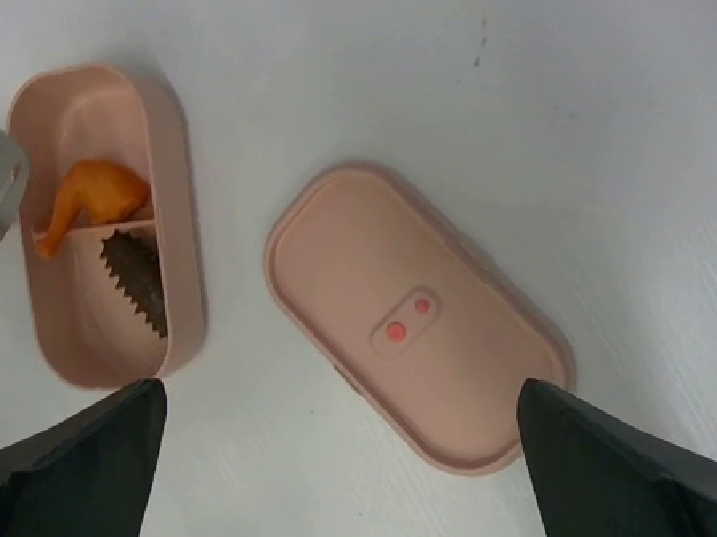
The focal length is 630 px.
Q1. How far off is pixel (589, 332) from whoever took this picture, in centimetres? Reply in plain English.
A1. From the lens, pixel (589, 332) is about 32.1 cm away.

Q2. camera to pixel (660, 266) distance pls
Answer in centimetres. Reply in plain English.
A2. Seen from the camera, pixel (660, 266) lies at a depth of 30.9 cm.

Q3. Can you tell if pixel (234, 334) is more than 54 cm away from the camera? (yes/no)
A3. no

